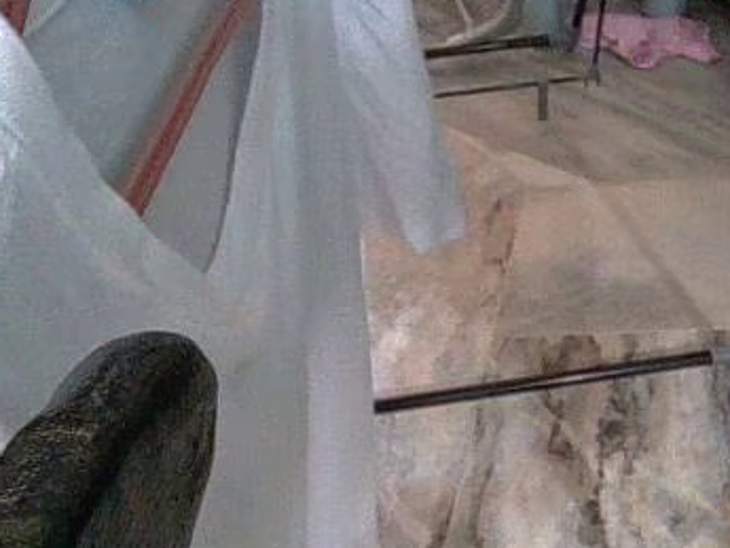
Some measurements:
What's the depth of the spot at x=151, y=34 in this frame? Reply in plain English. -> I'd say 227 millimeters.
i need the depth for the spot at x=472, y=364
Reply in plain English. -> It's 1051 millimeters away.
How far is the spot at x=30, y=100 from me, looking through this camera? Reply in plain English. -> Roughly 148 millimeters.
